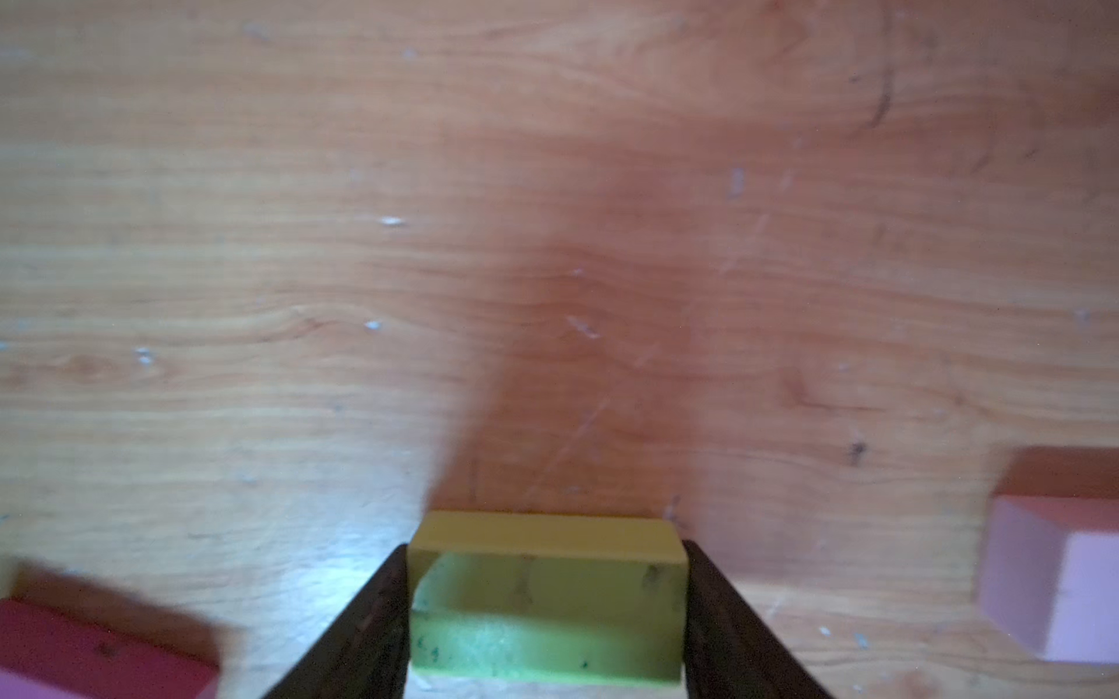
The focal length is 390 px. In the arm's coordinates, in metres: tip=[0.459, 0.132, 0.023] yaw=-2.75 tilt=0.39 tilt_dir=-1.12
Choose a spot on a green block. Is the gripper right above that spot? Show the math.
Green block: pixel (545, 611)
Spot straight below the gripper: (551, 567)
Error right in the picture ≈ 0.000 m
Error up in the picture ≈ -0.001 m
Picture right, in the arm's axes = (cos(yaw), sin(yaw)) = (cos(-2.75), sin(-2.75)) = (-0.924, -0.382)
Picture up, in the arm's axes = (-sin(yaw), cos(yaw)) = (0.382, -0.924)
Move = error right × picture right + error up × picture up = 0.000 × (-0.924, -0.382) + (-0.001) × (0.382, -0.924) = (0.000, 0.001) m
Target = tip + move = (0.459, 0.132) + (0.000, 0.001) = (0.459, 0.133) m
Distance to move = √(0.000² + 0.001²) = 0.001 m
Lined up (within 0.02 m)? 0.001 < 0.02, so yes
